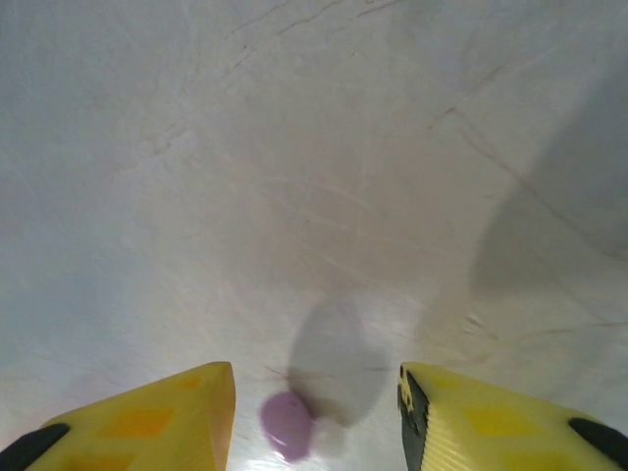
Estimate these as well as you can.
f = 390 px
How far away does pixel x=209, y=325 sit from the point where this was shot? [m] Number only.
0.131
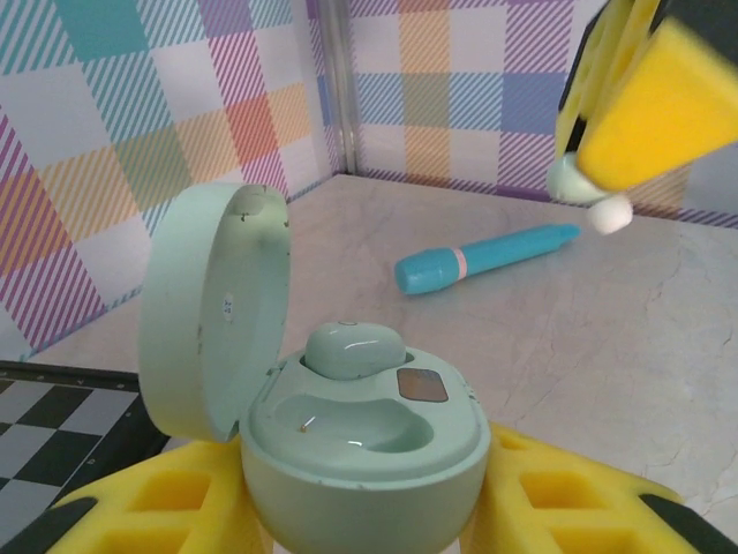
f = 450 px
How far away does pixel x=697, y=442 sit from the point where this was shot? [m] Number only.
0.311
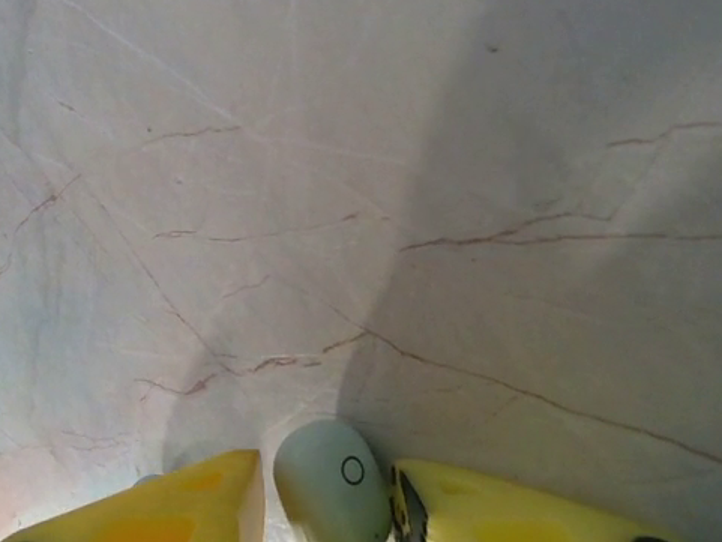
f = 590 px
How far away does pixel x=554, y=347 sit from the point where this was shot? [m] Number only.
0.071
